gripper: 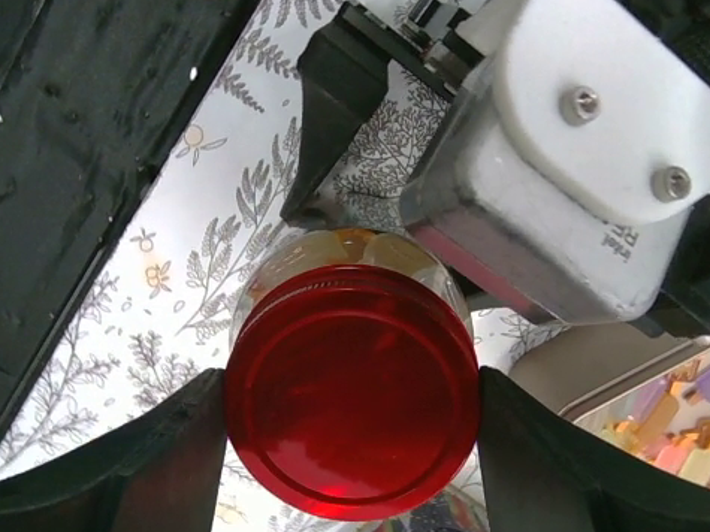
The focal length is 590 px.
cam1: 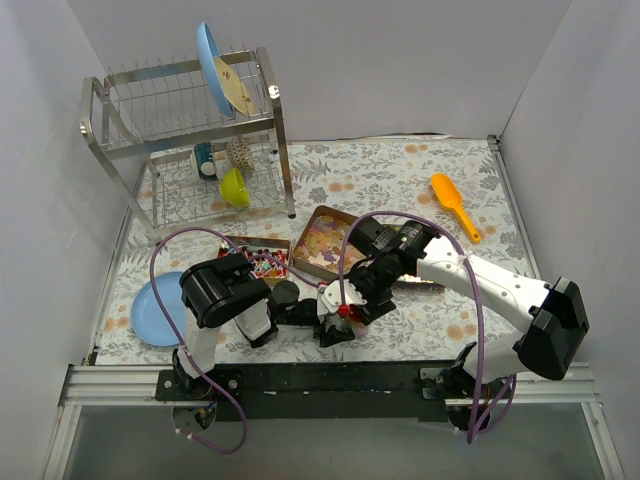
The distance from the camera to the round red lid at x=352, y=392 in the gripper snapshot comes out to 13.0 centimetres.
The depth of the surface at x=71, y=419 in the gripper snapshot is 27.8 centimetres.
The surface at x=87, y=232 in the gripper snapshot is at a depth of 25.9 centimetres.
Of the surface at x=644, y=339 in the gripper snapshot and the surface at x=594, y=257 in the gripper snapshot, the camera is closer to the surface at x=594, y=257 in the gripper snapshot.
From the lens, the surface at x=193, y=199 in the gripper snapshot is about 25.4 centimetres away.
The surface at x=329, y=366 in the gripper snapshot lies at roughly 12.9 centimetres from the camera.
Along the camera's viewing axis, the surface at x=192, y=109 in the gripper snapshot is 24.8 centimetres out.
